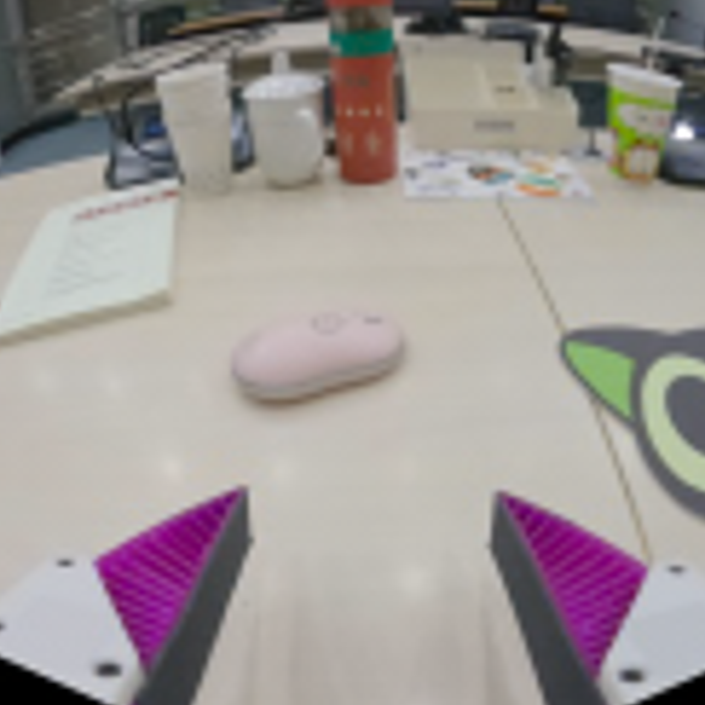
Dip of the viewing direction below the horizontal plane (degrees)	43°
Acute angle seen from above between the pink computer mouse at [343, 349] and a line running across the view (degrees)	11°
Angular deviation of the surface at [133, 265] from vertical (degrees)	89°
